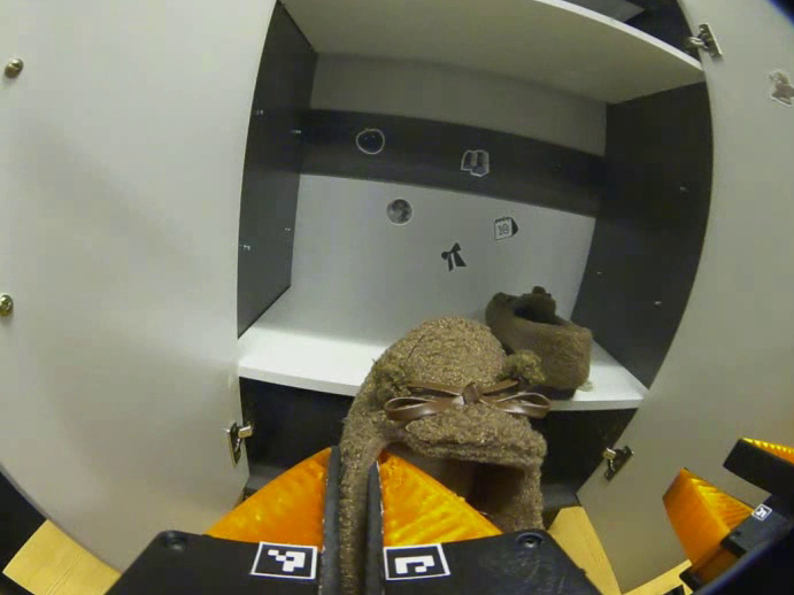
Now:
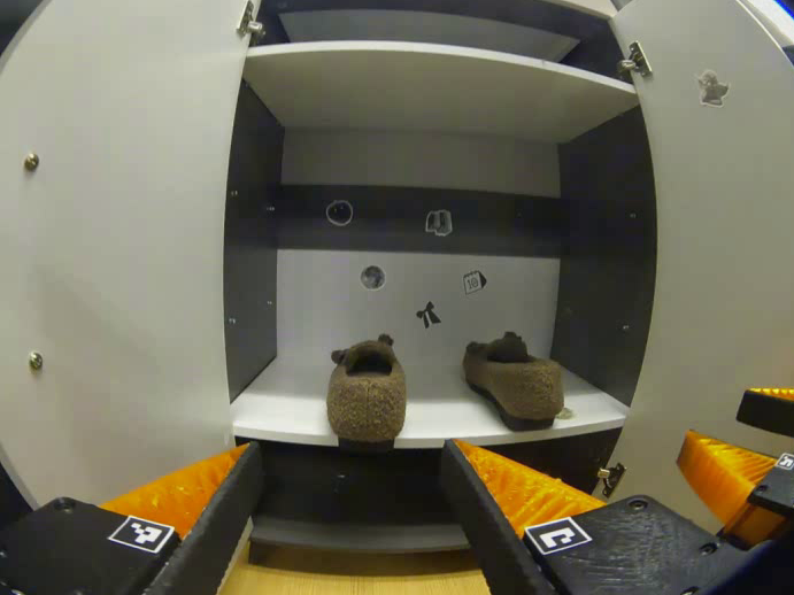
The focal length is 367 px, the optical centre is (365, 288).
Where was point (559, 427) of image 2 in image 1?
[577, 400]
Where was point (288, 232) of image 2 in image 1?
[314, 157]
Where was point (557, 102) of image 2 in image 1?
[615, 62]
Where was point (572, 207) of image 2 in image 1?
[615, 167]
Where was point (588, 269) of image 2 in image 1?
[624, 233]
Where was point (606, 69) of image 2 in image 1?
[672, 40]
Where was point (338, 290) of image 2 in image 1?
[361, 221]
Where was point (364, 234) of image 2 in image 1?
[395, 166]
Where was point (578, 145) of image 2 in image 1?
[629, 108]
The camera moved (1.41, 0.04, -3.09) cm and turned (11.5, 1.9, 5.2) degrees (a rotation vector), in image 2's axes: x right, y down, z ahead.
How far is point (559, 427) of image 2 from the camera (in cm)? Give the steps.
Same point in image 1: (577, 400)
Lens distortion: too large to triangulate
Estimated depth ≈ 34.2 cm
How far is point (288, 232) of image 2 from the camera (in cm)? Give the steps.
Same point in image 1: (314, 157)
Lens distortion: too large to triangulate
Estimated depth ≈ 56.4 cm
